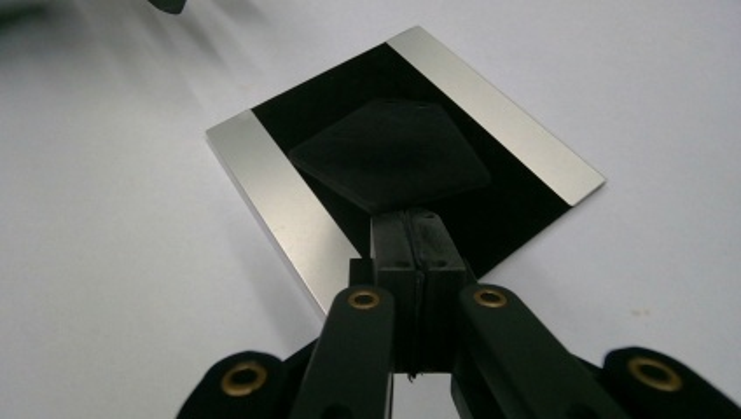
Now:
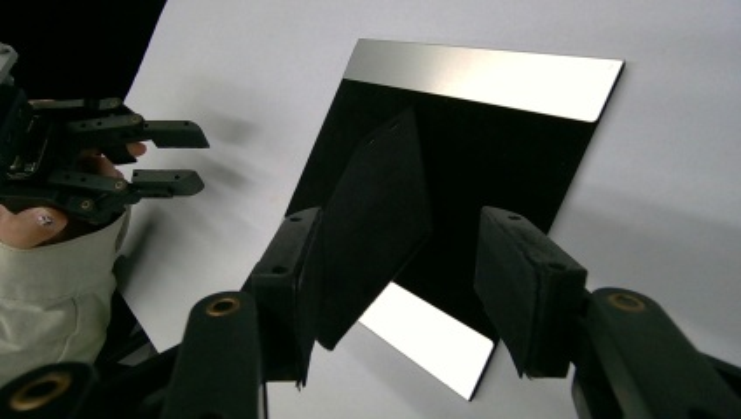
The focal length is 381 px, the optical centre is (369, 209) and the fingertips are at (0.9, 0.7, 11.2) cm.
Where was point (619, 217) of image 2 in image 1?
[553, 282]
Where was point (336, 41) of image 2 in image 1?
[394, 11]
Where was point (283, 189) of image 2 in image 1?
[263, 86]
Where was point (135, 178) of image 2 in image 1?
out of view
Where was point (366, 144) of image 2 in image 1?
[384, 102]
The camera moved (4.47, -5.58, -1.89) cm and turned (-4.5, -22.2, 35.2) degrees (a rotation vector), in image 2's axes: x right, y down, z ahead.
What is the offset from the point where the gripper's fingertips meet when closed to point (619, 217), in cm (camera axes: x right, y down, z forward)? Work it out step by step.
Match in image 1: (553, 282)
Lens distortion: small
Without the rotation = (553, 282) rotated by (4.5, 22.2, -35.2) degrees = (785, 57)
Shift in x = 785 - 619 = 166 px
Pixels from centre = 785 - 369 = 416 px
Depth = (focal length · move right - pixels from centre · move ahead) / shift = (381 · 4.47 - 416 · (-1.89)) / 166 = (1703.07 - (-786.24)) / 166 = 2489.31 / 166 = 15.0 cm
Right of the camera = (x - centre x) · depth / focal length = (619 - 369) · 15.0 / 381 = 9.8 cm
Down from the camera = (y - centre y) · depth / focal length = (217 - 209) · 15.0 / 381 = 0.3 cm
From the fingertips = (right, down, depth) - fingertips = (9.8, 0.3, 15.0) - (0.9, 0.7, 11.2) = (8.9, -0.4, 3.8) cm
Would closing now pinch that exact spot? no
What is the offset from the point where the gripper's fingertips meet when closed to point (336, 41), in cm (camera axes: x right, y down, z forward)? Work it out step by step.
Match in image 1: (394, 11)
Lens distortion: small
Without the rotation = (394, 11) rotated by (4.5, 22.2, -35.2) degrees = (402, -58)
Shift in y = -58 - 41 = -99 px
Pixels from centre = -58 - 209 = -267 px
Depth = (focal length · move down - pixels from centre · move ahead) / shift = (381 · (-5.58) - (-267) · (-1.89)) / (-99) = (-2125.98 - 504.63) / (-99) = -2630.61 / (-99) = 26.6 cm
Right of the camera ≈ -2.4 cm
Down from the camera ≈ -11.9 cm
From the fingertips = (right, down, depth) - fingertips = (-2.4, -11.9, 26.6) - (0.9, 0.7, 11.2) = (-3.3, -12.6, 15.4) cm
Would closing now pinch that exact spot? no
